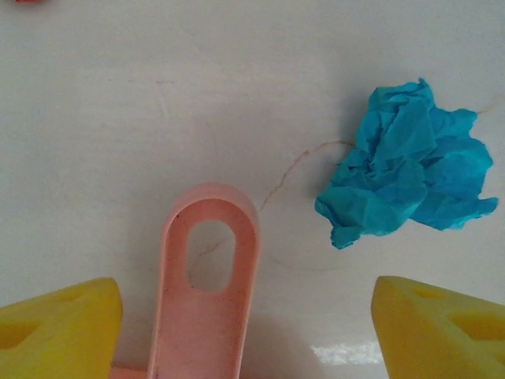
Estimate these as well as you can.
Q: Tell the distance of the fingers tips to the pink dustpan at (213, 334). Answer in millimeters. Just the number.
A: 19
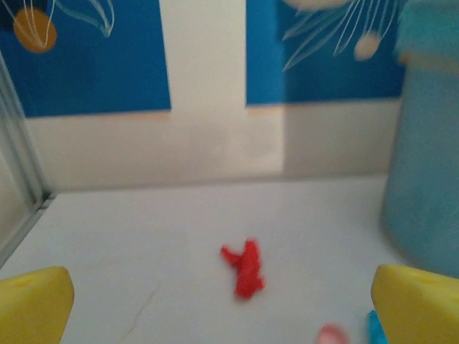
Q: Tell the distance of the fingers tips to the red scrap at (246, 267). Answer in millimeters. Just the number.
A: 264
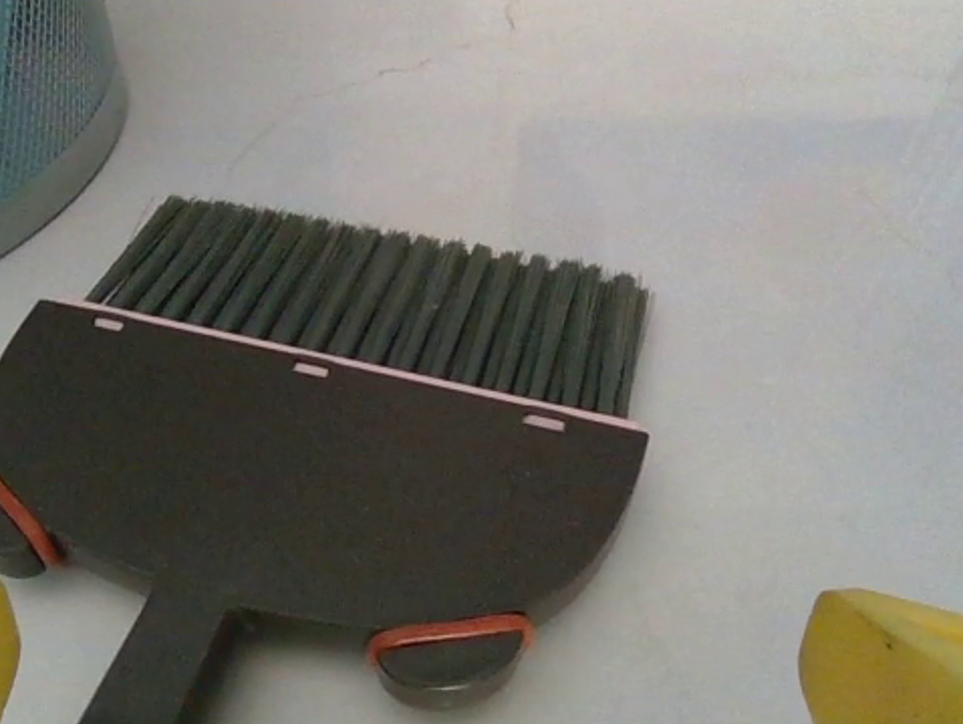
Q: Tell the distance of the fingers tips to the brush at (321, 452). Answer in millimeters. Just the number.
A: 78
